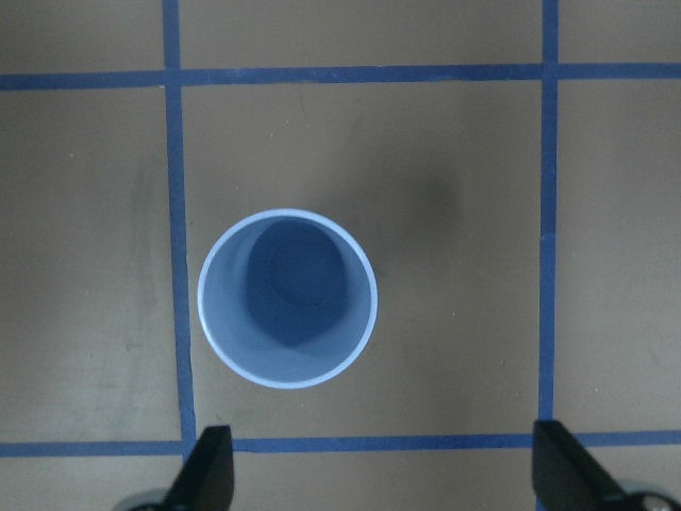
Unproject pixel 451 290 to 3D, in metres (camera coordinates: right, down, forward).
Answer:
(0.070, 0.021, 0.315)

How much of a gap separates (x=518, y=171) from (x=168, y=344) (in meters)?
0.247

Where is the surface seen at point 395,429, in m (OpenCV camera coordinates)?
(0.035, 0.113, 0.323)

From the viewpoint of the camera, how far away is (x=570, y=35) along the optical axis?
0.977 feet

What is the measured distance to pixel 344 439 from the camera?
0.323 metres

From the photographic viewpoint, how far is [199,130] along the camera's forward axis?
0.995 ft

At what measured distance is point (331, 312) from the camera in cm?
30.4

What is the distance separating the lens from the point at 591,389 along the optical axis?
32.1cm

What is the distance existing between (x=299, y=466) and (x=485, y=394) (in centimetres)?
13.1

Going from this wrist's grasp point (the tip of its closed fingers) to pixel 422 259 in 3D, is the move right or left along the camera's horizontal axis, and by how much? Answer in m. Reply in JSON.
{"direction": "right", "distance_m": 0.039}

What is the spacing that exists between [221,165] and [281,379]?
148mm

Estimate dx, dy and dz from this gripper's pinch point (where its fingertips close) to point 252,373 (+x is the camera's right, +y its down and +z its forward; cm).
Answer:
(-5.2, -0.6, 5.8)

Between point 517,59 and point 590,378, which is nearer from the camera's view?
point 517,59

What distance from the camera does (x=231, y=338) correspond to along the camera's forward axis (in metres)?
0.231

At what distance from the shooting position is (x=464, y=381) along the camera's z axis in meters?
0.320

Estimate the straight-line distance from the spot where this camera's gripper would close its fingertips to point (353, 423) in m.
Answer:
0.170

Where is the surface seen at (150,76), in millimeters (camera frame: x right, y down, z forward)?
(-116, -110, 299)

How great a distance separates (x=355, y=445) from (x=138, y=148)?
234mm

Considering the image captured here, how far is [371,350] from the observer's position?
0.319 meters

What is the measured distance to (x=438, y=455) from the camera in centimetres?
32.5

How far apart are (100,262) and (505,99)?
0.890ft

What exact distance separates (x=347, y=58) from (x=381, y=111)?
38mm

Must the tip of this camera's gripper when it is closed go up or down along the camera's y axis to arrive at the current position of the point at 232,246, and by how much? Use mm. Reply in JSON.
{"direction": "up", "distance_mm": 63}
